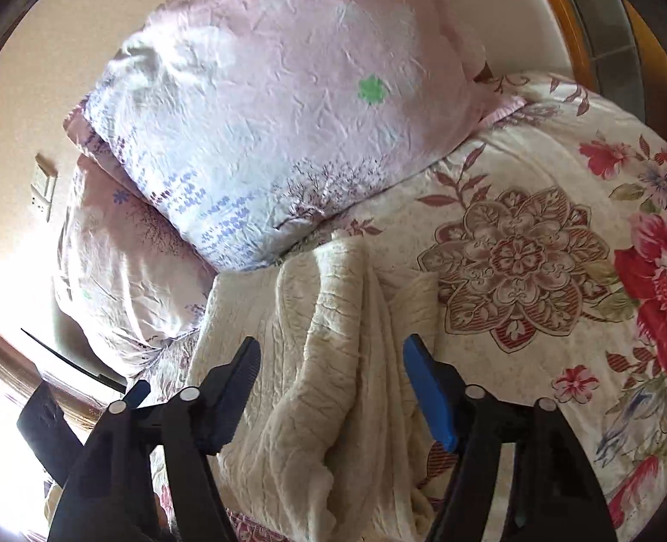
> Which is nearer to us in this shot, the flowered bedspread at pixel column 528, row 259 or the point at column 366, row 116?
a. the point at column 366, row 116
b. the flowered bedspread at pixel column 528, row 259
b
